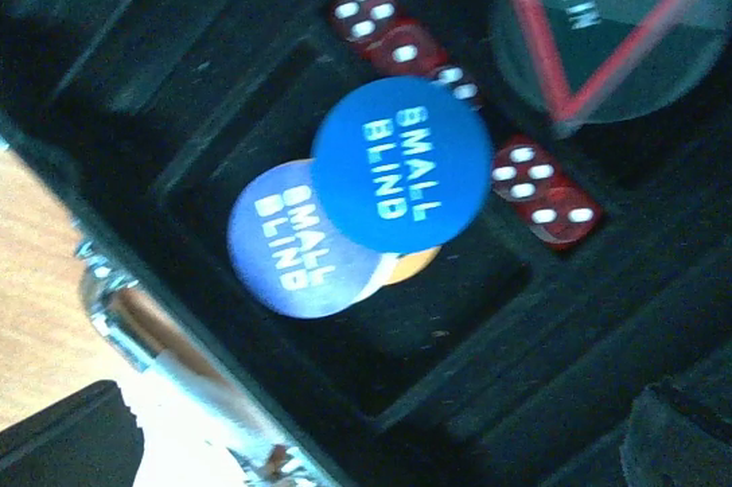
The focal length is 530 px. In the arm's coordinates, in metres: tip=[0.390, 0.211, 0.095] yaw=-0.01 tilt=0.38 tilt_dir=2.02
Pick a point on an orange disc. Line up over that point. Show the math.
Orange disc: pixel (412, 264)
Spot straight below the gripper: (420, 300)
Offset right in the image ≈ -0.002 m
Offset up in the image ≈ 0.014 m
Image right, in the arm's axes = (cos(yaw), sin(yaw)) = (cos(-0.01), sin(-0.01)) = (1.000, -0.010)
Image up, in the arm's axes = (-sin(yaw), cos(yaw)) = (0.010, 1.000)
Move = offset right · image right + offset up · image up = -0.002 · (1.000, -0.010) + 0.014 · (0.010, 1.000) = (-0.002, 0.014) m
Target = tip + move = (0.390, 0.211) + (-0.002, 0.014) = (0.388, 0.225) m
Distance to move = √((-0.002)² + 0.014²) = 0.014 m
Lined up to begin with (within 0.02 m)? 0.014 < 0.02, so yes
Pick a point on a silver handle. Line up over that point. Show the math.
Silver handle: pixel (186, 382)
Spot straight below the gripper: (420, 300)
Offset right in the image ≈ -0.083 m
Offset up in the image ≈ -0.033 m
Image right, in the arm's axes = (cos(yaw), sin(yaw)) = (cos(-0.01), sin(-0.01)) = (1.000, -0.010)
Image up, in the arm's axes = (-sin(yaw), cos(yaw)) = (0.010, 1.000)
Move = offset right · image right + offset up · image up = -0.083 · (1.000, -0.010) + (-0.033) · (0.010, 1.000) = (-0.083, -0.032) m
Target = tip + move = (0.390, 0.211) + (-0.083, -0.032) = (0.307, 0.179) m
Distance to move = √((-0.083)² + (-0.032)²) = 0.089 m
Lined up to begin with (within 0.02 m)? 0.089 ≥ 0.02, so no
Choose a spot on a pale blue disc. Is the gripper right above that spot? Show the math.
Pale blue disc: pixel (287, 245)
Spot straight below the gripper: (420, 300)
Offset right in the image ≈ -0.039 m
Offset up in the image ≈ 0.020 m
Image right, in the arm's axes = (cos(yaw), sin(yaw)) = (cos(-0.01), sin(-0.01)) = (1.000, -0.010)
Image up, in the arm's axes = (-sin(yaw), cos(yaw)) = (0.010, 1.000)
Move = offset right · image right + offset up · image up = -0.039 · (1.000, -0.010) + 0.020 · (0.010, 1.000) = (-0.039, 0.020) m
Target = tip + move = (0.390, 0.211) + (-0.039, 0.020) = (0.351, 0.231) m
Distance to move = √((-0.039)² + 0.020²) = 0.044 m
Lined up (within 0.02 m)? 0.044 ≥ 0.02, so no
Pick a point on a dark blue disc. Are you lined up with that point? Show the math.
Dark blue disc: pixel (401, 163)
Spot straight below the gripper: (420, 300)
Offset right in the image ≈ -0.003 m
Offset up in the image ≈ 0.045 m
Image right, in the arm's axes = (cos(yaw), sin(yaw)) = (cos(-0.01), sin(-0.01)) = (1.000, -0.010)
Image up, in the arm's axes = (-sin(yaw), cos(yaw)) = (0.010, 1.000)
Move = offset right · image right + offset up · image up = -0.003 · (1.000, -0.010) + 0.045 · (0.010, 1.000) = (-0.003, 0.045) m
Target = tip + move = (0.390, 0.211) + (-0.003, 0.045) = (0.387, 0.256) m
Distance to move = √((-0.003)² + 0.045²) = 0.045 m
Lined up (within 0.02 m)? 0.045 ≥ 0.02, so no
